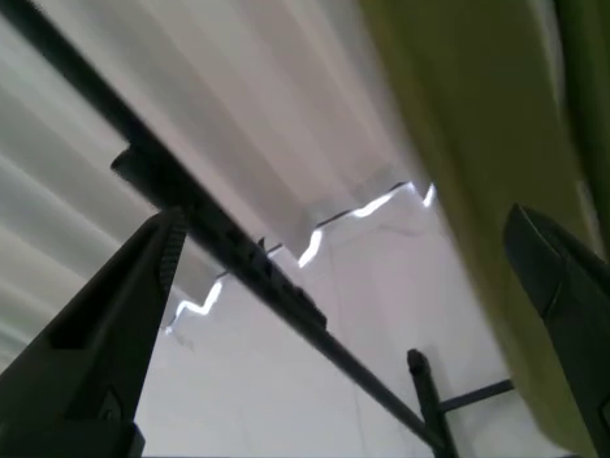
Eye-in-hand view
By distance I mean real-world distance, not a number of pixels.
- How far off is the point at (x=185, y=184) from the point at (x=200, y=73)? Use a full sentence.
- The distance of the point at (x=200, y=73) from the point at (x=185, y=184) is about 71.9 centimetres.
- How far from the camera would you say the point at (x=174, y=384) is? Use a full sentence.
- From the lens, the point at (x=174, y=384) is about 122.3 centimetres away.
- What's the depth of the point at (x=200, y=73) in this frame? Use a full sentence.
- The camera is separated from the point at (x=200, y=73) by 98.8 centimetres.
